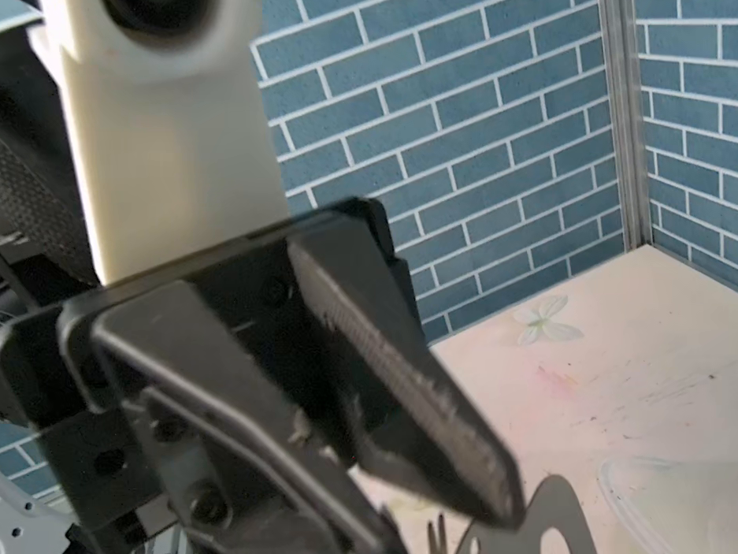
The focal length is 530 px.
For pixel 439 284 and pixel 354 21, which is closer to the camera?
pixel 354 21

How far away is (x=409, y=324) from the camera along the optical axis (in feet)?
0.394

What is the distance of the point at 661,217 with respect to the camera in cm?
77.4

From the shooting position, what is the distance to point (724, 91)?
57.4 centimetres

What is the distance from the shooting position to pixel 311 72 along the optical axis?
659 mm

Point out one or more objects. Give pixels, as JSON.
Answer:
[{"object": "flat strap keyring", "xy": [553, 506]}]

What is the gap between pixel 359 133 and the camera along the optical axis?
2.277 feet

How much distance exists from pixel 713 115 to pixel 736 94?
47 millimetres

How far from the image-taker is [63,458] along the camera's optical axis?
0.131 meters

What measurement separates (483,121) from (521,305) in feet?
0.825

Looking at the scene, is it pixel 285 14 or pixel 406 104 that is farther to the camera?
pixel 406 104

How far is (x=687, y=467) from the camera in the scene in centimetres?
45.8

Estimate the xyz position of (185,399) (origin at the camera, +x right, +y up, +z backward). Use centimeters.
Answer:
(-3.5, -2.3, -10.9)

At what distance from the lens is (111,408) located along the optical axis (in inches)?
5.26

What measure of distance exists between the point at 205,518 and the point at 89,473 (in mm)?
34

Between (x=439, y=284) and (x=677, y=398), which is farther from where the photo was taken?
(x=439, y=284)

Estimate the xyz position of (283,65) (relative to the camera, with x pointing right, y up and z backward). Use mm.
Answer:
(-93, 231, -650)

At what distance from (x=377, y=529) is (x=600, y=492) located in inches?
18.24
